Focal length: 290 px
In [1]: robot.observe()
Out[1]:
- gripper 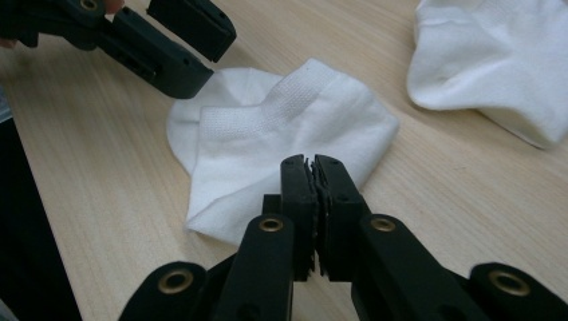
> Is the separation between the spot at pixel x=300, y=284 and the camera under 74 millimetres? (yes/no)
No
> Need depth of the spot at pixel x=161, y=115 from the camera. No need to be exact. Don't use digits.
One hundred sixty-one millimetres
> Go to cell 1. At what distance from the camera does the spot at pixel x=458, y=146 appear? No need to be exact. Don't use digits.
One hundred thirty-eight millimetres
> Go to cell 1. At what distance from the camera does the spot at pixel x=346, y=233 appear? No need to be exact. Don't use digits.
Seventy-one millimetres
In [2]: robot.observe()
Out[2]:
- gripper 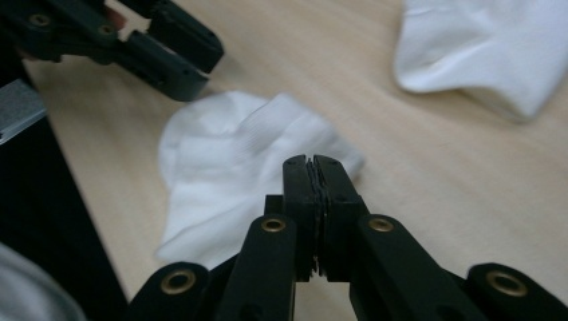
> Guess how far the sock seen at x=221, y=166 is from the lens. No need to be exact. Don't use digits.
One hundred thirty-three millimetres
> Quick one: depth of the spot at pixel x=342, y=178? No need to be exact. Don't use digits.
Eighty-two millimetres
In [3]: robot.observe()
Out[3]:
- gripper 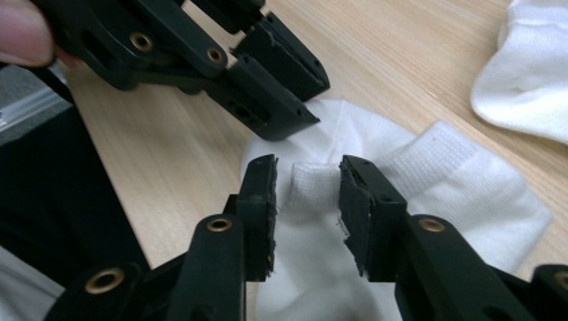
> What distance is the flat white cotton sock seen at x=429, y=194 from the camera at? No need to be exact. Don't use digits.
Ninety-four millimetres
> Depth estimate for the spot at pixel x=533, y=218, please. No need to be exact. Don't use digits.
One hundred two millimetres
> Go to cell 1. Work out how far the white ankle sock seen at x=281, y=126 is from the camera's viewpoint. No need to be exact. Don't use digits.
One hundred twenty millimetres
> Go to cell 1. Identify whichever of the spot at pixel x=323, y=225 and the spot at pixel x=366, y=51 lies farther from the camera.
The spot at pixel x=366, y=51
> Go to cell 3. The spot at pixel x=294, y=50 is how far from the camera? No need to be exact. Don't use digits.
One hundred twenty-one millimetres
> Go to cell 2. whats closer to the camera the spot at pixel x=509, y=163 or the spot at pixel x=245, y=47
The spot at pixel x=509, y=163
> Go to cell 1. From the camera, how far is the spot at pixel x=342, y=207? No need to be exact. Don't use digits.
Seventy millimetres
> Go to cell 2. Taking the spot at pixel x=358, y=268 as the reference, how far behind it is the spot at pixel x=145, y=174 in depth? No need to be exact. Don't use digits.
Ninety millimetres
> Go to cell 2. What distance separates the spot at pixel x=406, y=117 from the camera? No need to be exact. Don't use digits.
One hundred fifty-five millimetres
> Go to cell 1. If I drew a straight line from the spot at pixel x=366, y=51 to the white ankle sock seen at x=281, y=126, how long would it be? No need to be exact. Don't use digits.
Ninety-two millimetres
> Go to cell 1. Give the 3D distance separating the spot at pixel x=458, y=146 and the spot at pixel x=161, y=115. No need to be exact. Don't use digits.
One hundred fifty-four millimetres
